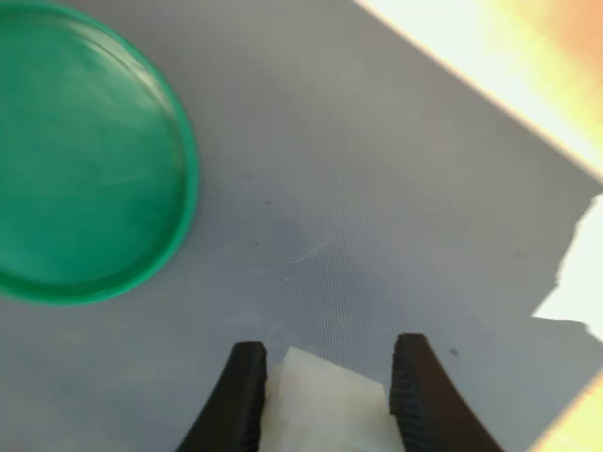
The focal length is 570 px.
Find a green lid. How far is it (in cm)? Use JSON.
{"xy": [81, 152], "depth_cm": 16.7}
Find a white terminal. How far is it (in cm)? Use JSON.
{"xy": [325, 408], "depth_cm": 10.5}
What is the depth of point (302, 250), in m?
0.181
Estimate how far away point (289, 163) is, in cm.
17.3
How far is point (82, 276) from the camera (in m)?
0.177
